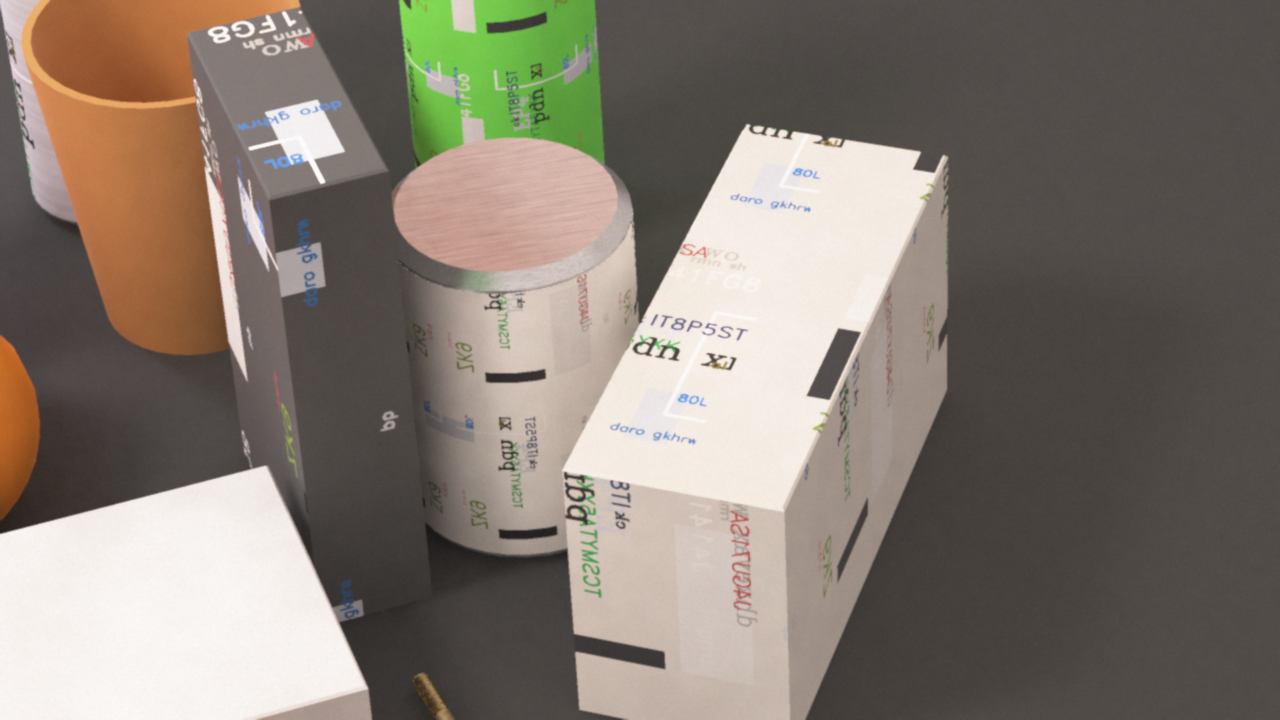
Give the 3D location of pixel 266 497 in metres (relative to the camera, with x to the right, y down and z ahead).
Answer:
(-0.109, 0.040, 1.186)

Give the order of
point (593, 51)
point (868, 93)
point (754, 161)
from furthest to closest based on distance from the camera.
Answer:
1. point (868, 93)
2. point (593, 51)
3. point (754, 161)

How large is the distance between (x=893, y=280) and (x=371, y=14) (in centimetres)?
34.6

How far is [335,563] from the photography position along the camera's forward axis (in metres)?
1.198

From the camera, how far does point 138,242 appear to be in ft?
4.210

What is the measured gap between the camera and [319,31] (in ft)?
4.793

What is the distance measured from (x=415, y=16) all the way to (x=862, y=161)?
6.35 inches

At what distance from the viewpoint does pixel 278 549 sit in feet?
3.831

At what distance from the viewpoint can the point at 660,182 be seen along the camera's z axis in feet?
4.528

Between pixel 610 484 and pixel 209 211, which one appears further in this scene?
pixel 209 211

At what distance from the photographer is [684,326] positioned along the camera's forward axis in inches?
45.97

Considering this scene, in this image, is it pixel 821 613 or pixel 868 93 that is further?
pixel 868 93

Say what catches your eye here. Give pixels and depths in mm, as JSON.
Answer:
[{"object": "bolt", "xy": [431, 698], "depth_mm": 1176}, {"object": "box", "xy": [759, 432], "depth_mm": 1129}]

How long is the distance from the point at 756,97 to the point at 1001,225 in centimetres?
11.3

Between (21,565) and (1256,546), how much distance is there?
36.9 cm

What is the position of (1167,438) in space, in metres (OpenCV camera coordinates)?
(0.165, 0.024, 1.263)

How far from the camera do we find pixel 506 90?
1.295 m

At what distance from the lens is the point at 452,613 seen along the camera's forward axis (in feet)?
3.984
